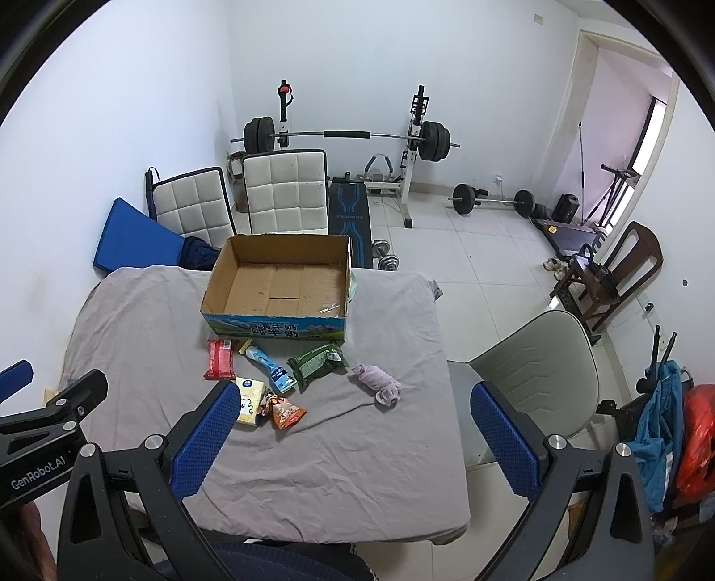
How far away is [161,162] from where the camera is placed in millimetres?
966

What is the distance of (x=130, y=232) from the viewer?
0.776 m

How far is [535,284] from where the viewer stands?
179.5cm

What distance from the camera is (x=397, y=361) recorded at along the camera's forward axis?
0.608 metres

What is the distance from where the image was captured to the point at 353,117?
1.775m

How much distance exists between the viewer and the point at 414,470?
46.1cm

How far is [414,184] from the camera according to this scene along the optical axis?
2.320 meters

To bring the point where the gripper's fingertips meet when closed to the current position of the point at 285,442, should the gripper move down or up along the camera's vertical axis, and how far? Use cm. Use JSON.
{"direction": "down", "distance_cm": 23.9}

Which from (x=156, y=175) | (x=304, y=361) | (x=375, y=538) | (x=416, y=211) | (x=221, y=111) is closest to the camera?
(x=375, y=538)

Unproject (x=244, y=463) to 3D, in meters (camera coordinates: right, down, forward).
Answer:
(-0.220, 0.315, 0.441)

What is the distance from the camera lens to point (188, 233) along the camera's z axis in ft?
3.665

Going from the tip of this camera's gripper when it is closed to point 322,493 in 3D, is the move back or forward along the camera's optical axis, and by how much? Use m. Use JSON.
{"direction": "forward", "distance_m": 0.294}

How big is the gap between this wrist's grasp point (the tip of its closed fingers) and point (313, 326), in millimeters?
456

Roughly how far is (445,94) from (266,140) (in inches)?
55.27

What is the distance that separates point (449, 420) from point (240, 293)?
599 mm

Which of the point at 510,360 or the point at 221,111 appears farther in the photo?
the point at 221,111

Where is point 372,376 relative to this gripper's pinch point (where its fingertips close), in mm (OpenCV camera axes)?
(31, 115, 422)

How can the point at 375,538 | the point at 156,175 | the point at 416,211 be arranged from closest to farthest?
the point at 375,538 → the point at 156,175 → the point at 416,211

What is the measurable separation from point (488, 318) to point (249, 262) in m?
1.409

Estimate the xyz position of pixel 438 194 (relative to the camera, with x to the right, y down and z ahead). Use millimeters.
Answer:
(789, -1048, 2419)

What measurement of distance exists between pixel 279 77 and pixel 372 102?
73.8 cm

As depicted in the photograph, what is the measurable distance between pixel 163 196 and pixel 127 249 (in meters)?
0.334

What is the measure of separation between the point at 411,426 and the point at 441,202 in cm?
227.4

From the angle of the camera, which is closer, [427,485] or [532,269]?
[427,485]

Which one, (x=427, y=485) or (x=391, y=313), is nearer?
(x=427, y=485)

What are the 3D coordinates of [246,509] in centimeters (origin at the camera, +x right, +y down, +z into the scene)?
(-21.1, 39.4, 38.2)

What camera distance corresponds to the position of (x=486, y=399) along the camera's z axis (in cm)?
10.1
